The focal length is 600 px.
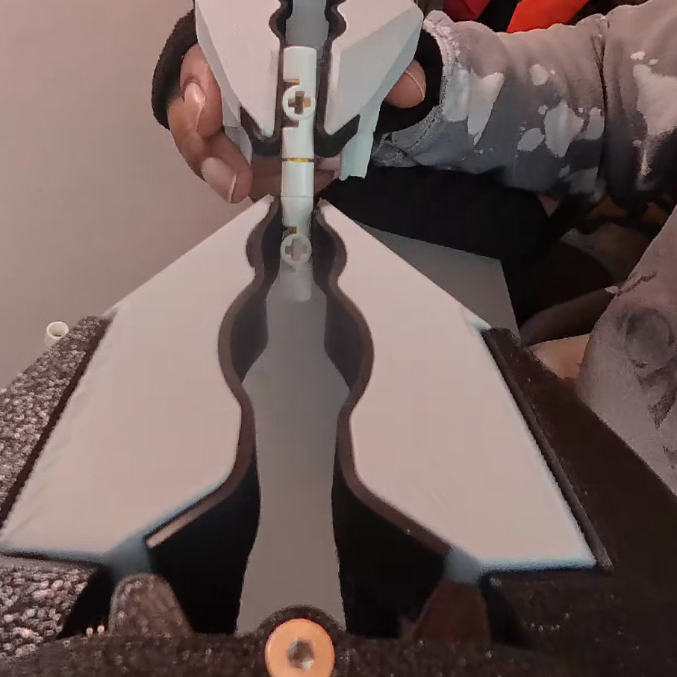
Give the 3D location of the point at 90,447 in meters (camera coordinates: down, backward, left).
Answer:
(0.013, -0.075, 0.032)

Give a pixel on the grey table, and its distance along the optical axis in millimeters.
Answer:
[16,172], 251 millimeters

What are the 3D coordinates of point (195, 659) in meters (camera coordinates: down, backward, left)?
(0.027, -0.054, 0.013)

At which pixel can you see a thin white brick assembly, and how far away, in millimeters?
(296, 142), 129 millimeters

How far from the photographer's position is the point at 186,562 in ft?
0.23

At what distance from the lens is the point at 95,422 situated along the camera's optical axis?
0.257ft

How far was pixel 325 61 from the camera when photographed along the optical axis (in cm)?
13.6

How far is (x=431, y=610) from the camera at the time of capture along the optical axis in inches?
2.47

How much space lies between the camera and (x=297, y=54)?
0.12 meters

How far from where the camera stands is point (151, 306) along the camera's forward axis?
3.84 inches

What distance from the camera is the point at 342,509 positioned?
3.00 inches

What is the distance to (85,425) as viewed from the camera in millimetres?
78
